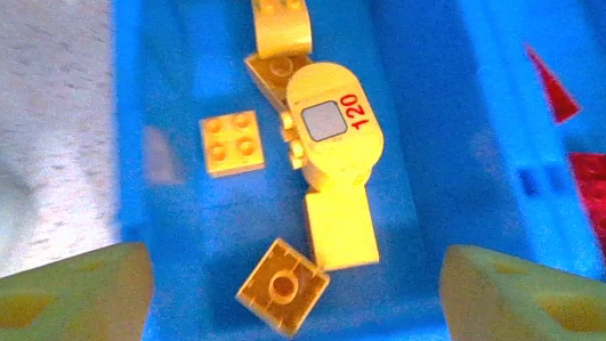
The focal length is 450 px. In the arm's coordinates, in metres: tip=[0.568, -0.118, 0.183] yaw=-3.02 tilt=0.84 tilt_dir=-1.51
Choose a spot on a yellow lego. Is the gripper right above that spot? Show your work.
Yellow lego: pixel (281, 291)
Going straight down, the gripper lands at: (277, 271)
Gap right in the image ~ 0.002 m
Gap up in the image ~ -0.008 m
Image right, in the arm's axes = (cos(yaw), sin(yaw)) = (cos(-3.02), sin(-3.02)) = (-0.993, -0.121)
Image up, in the arm's axes = (-sin(yaw), cos(yaw)) = (0.121, -0.993)
Move = gap right * image right + gap up * image up = 0.002 * (-0.993, -0.121) + (-0.008) * (0.121, -0.993) = (-0.003, 0.008) m
Target = tip + move = (0.568, -0.118) + (-0.003, 0.008) = (0.565, -0.110) m
Length of the move = sqrt((-0.003)**2 + 0.008**2) = 0.009 m
Lined up (within 0.02 m)? 0.009 < 0.02, so yes
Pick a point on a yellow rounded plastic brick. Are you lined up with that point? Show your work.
Yellow rounded plastic brick: pixel (331, 131)
Going straight down, the gripper lands at: (277, 271)
Gap right in the image ~ 0.024 m
Gap up in the image ~ 0.063 m
Image right, in the arm's axes = (cos(yaw), sin(yaw)) = (cos(-3.02), sin(-3.02)) = (-0.993, -0.121)
Image up, in the arm's axes = (-sin(yaw), cos(yaw)) = (0.121, -0.993)
Move = gap right * image right + gap up * image up = 0.024 * (-0.993, -0.121) + 0.063 * (0.121, -0.993) = (-0.016, -0.065) m
Target = tip + move = (0.568, -0.118) + (-0.016, -0.065) = (0.552, -0.183) m
Length of the move = sqrt((-0.016)**2 + (-0.065)**2) = 0.067 m
Lined up (within 0.02 m)? 0.067 >= 0.02, so no
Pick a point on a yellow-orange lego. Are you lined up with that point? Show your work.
Yellow-orange lego: pixel (281, 14)
Going straight down, the gripper lands at: (277, 271)
Gap right in the image ~ 0.000 m
Gap up in the image ~ 0.142 m
Image right, in the arm's axes = (cos(yaw), sin(yaw)) = (cos(-3.02), sin(-3.02)) = (-0.993, -0.121)
Image up, in the arm's axes = (-sin(yaw), cos(yaw)) = (0.121, -0.993)
Move = gap right * image right + gap up * image up = 0.000 * (-0.993, -0.121) + 0.142 * (0.121, -0.993) = (0.017, -0.141) m
Target = tip + move = (0.568, -0.118) + (0.017, -0.141) = (0.585, -0.259) m
Length of the move = sqrt(0.017**2 + (-0.141)**2) = 0.142 m
Lined up (within 0.02 m)? 0.142 >= 0.02, so no
